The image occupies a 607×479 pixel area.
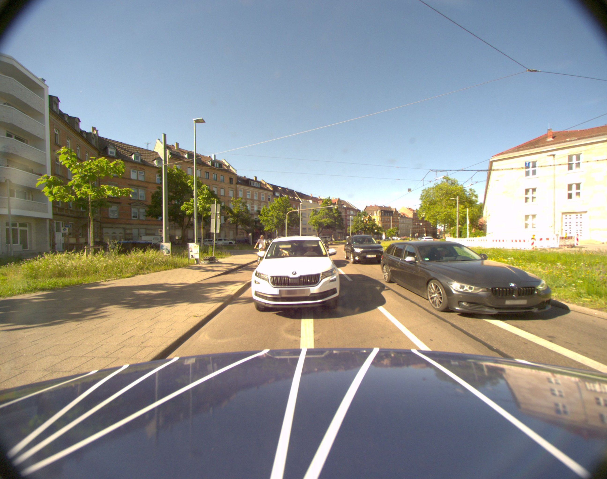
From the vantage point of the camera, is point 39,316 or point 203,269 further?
point 203,269

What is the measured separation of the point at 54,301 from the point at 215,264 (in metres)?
7.96

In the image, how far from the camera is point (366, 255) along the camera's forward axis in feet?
37.3

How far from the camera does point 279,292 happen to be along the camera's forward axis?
12.4ft

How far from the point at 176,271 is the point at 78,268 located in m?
3.35

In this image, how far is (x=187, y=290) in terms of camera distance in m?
6.90

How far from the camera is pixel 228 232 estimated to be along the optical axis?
54185mm

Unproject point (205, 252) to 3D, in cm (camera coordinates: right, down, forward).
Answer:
(-855, 91, 1837)

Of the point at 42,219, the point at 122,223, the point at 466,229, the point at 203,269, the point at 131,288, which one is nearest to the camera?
the point at 131,288

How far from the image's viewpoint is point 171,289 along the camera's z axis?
699 centimetres

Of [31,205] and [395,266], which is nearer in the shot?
[395,266]

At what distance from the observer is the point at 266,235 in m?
64.6

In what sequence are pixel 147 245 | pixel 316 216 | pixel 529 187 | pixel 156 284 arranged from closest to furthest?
pixel 156 284, pixel 147 245, pixel 529 187, pixel 316 216

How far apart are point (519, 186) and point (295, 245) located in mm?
38261

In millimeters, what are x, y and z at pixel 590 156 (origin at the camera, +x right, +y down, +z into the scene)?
(33691, -10106, 25140)

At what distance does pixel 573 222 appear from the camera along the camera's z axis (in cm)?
2631

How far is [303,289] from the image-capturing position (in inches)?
155

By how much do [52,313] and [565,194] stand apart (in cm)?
4429

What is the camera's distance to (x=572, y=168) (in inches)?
1030

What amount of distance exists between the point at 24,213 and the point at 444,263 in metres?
34.5

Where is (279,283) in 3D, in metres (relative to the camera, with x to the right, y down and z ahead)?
(-0.46, 0.78, 3.97)

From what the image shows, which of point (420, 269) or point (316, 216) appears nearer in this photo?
point (420, 269)

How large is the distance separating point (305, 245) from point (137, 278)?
738 centimetres
